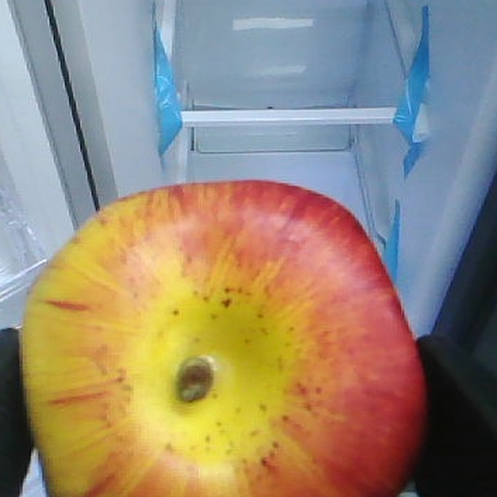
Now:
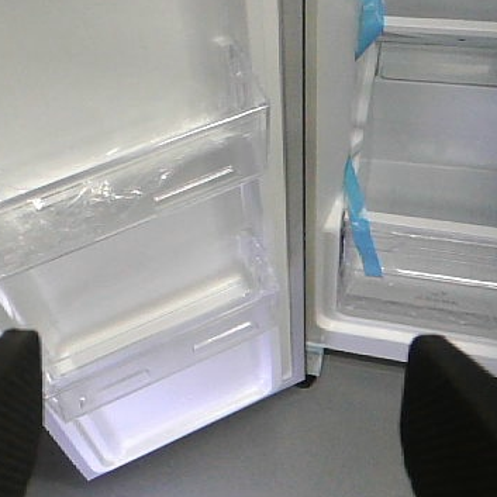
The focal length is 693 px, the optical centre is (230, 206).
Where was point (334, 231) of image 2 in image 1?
hidden
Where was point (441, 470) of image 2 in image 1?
on the gripper
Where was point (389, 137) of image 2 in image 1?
hidden
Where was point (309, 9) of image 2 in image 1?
[88, 134]
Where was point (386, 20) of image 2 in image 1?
[184, 116]
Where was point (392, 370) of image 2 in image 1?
hidden
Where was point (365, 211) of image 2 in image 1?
hidden
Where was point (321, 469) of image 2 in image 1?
out of view
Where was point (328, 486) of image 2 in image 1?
out of view
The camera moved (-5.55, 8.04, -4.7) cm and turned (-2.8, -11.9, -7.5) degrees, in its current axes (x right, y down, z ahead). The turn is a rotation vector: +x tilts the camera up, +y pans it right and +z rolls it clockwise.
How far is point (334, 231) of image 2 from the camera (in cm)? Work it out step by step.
Same point in image 1: hidden, so can't triangulate
Estimated depth ≈ 97.1 cm
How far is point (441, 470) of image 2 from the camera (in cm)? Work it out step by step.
Same point in image 1: it moves with the camera, so can't triangulate
Estimated depth ≈ 10.4 cm
